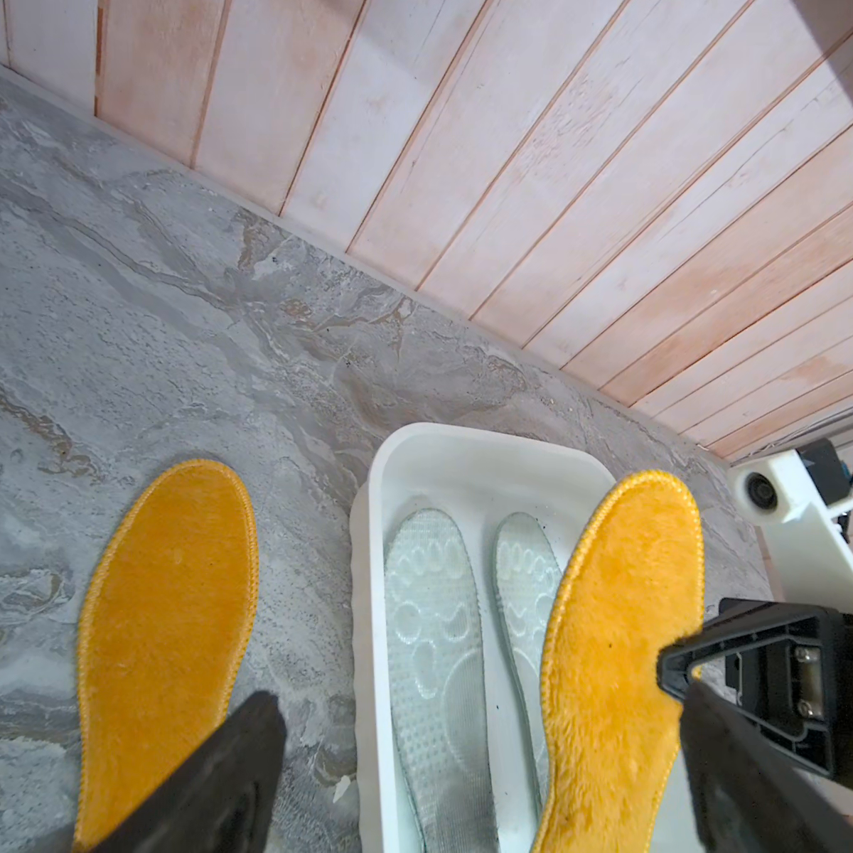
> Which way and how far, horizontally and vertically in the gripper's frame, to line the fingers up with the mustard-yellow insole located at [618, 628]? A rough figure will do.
right: 6 cm; down: 8 cm
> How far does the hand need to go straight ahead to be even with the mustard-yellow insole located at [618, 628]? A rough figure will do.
9 cm
